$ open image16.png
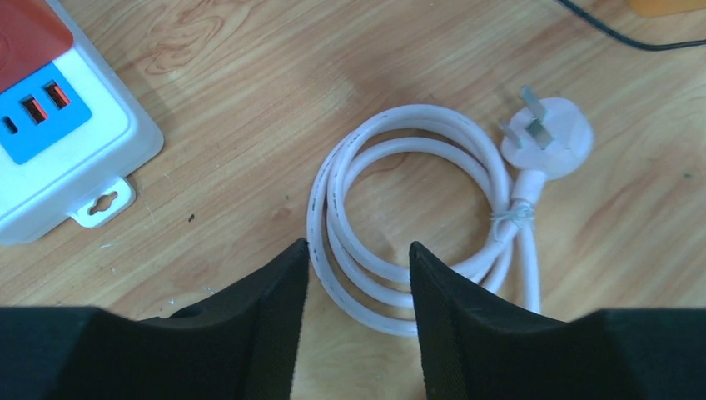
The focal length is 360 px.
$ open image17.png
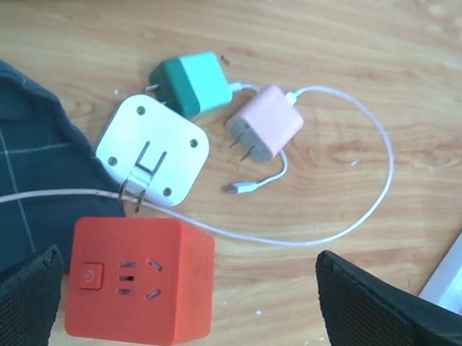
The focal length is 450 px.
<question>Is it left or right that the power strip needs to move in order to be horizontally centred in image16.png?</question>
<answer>right</answer>
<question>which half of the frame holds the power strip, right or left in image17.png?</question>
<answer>right</answer>
